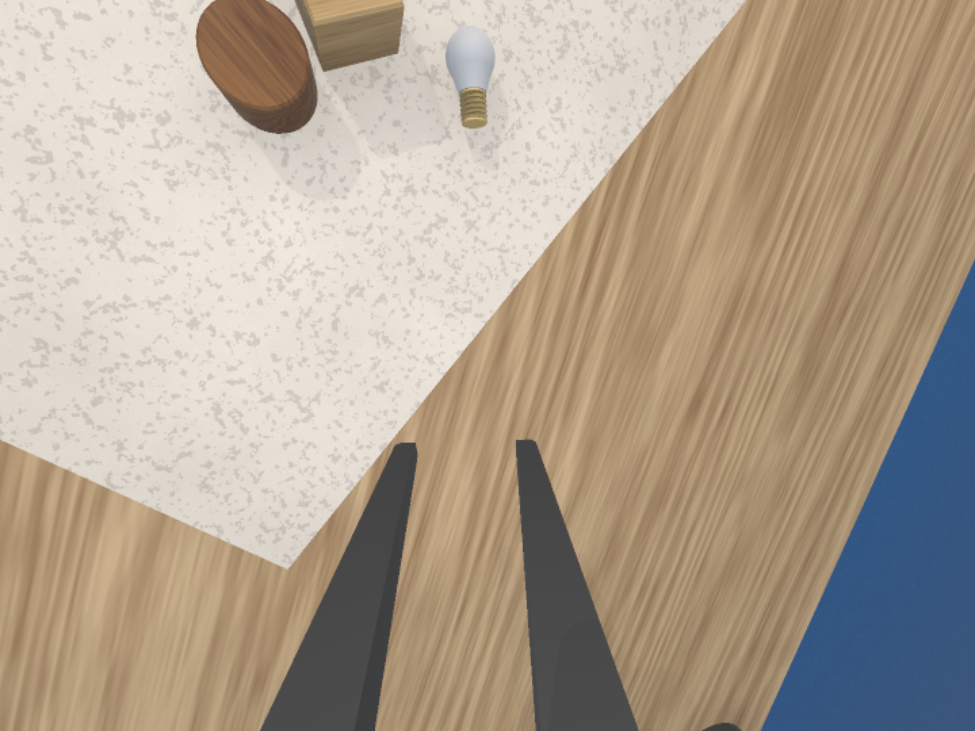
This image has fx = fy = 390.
**Question:** Left or right: where is the cylinder relative to the jaws?
[A] left [B] right
**Answer:** A

**Question:** Tell the distance of the fingers tips to the bulb.
[A] 6 inches [B] 12 inches
**Answer:** A

**Question:** left or right for the spot at (x=79, y=362)
[A] left [B] right
**Answer:** A

**Question:** Is the gripper going to be short of the spot at (x=670, y=500) even after moving 6 inches in the direction it points?
[A] Yes [B] No
**Answer:** B

